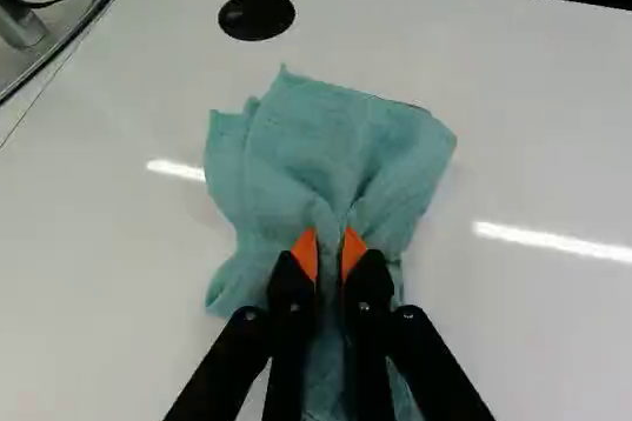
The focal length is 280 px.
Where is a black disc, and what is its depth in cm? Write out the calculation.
Pixel: (254, 17)
Endpoints: (219, 16), (294, 16)
Size in the image = 294 − 219 = 75 px
Actual size ≈ 8.9 cm
Depth = focal length × actual size ÷ size in the image = 280 × 8.9 ÷ 75 = 33.2 cm
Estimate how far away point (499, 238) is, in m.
0.22
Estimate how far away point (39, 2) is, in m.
0.36
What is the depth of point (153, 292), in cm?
20.0
